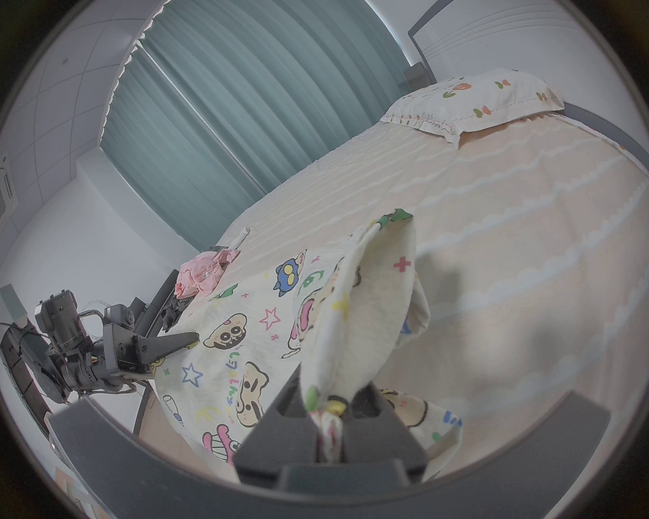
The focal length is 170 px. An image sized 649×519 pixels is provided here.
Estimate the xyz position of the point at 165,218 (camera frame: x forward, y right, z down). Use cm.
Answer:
(193.5, -228.2, -59.7)

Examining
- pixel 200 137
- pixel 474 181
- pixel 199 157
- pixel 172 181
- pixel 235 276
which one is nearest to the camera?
pixel 474 181

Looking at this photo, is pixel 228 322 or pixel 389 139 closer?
pixel 228 322

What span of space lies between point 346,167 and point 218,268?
58.5 centimetres

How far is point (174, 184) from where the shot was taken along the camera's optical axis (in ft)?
5.198

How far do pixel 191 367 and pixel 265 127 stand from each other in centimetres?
166.6

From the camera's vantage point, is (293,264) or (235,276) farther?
(235,276)

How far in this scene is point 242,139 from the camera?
4.214 feet

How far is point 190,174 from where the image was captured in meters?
1.504

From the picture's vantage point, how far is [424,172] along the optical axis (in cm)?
27.3

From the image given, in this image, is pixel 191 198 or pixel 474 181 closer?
pixel 474 181

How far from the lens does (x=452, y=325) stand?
11.7cm

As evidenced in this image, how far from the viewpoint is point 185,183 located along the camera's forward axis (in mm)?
1579

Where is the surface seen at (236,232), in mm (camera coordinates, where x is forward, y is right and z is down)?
(1016, -547, -173)

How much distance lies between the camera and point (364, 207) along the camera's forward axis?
0.311m

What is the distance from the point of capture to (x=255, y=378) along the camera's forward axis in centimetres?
10.8

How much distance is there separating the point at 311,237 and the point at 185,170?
6.825 feet

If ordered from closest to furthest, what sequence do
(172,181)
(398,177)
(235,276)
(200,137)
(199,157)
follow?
(398,177), (235,276), (200,137), (199,157), (172,181)

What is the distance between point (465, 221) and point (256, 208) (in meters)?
1.276

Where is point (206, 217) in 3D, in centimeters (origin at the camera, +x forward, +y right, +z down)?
(190.7, -146.9, -53.2)

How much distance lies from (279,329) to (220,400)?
0.079 metres

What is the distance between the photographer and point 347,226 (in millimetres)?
303

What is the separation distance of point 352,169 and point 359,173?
0.080 m
